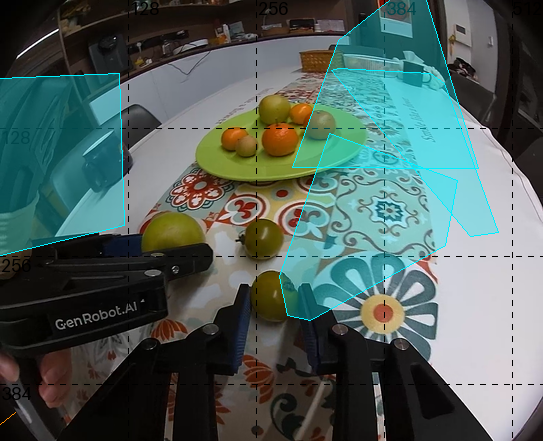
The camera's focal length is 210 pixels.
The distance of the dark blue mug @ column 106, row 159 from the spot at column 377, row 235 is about 16.0 inches.
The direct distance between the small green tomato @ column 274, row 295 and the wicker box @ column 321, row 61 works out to 34.3 inches.
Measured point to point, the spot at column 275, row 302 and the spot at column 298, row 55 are 79.1 inches apart.
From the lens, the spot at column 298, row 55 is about 52.2 inches away.
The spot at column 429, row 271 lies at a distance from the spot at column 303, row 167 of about 5.5 inches.
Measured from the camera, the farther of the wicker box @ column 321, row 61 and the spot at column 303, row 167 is the wicker box @ column 321, row 61.
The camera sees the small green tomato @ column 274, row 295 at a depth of 4.2 inches.
